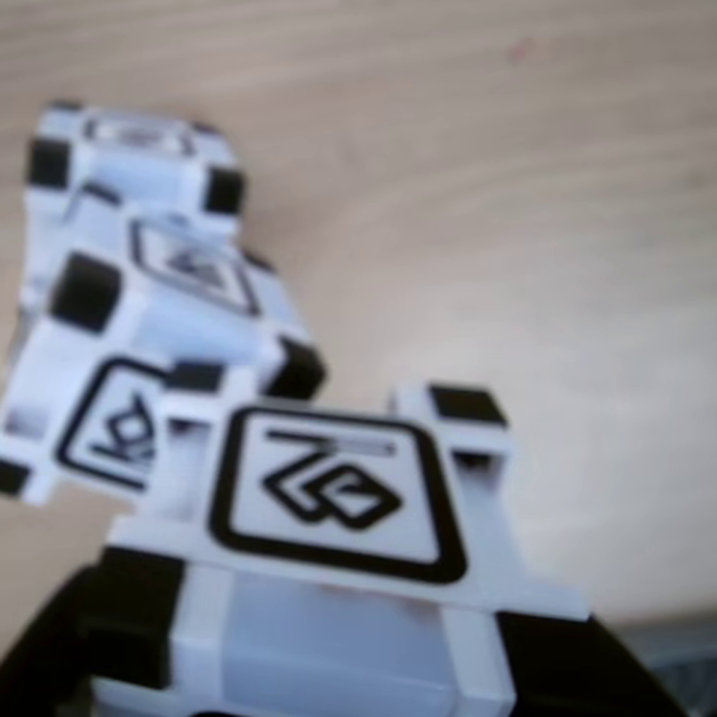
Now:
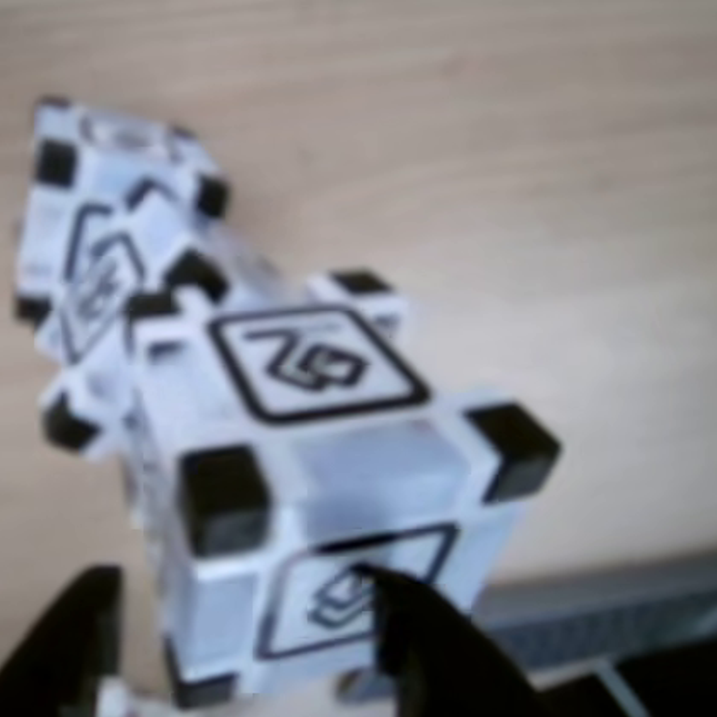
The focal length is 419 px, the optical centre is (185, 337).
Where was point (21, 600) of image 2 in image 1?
[10, 621]
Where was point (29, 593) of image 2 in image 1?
[18, 614]
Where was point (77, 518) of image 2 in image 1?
[63, 536]
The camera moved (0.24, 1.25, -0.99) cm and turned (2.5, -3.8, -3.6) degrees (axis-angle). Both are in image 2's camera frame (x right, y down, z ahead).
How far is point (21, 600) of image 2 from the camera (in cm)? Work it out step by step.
Match in image 1: (10, 621)
Lens distortion: small
Corrected for the turn = (10, 621) rotated by (-2.5, 3.8, 3.6) degrees = (19, 629)
Disparity in y = 629 − 600 = 29 px
Pixels from centre = 629 − 337 = 292 px
Depth = (focal length × move down − pixels from centre × move ahead) ÷ disparity = (419 × 1.25 − 292 × (-0.99)) ÷ 29 = (523.75 − (-289.08)) ÷ 29 = 812.83 ÷ 29 = 28.0 cm
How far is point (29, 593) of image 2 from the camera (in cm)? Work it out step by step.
Match in image 1: (18, 614)
Lens distortion: small
Corrected for the turn = (18, 614) rotated by (-2.5, 3.8, 3.6) degrees = (28, 623)
Disparity in y = 623 − 593 = 30 px
Pixels from centre = 623 − 337 = 286 px
Depth = (focal length × move down − pixels from centre × move ahead) ÷ disparity = (419 × 1.25 − 286 × (-0.99)) ÷ 30 = (523.75 − (-283.14)) ÷ 30 = 806.89 ÷ 30 = 26.9 cm
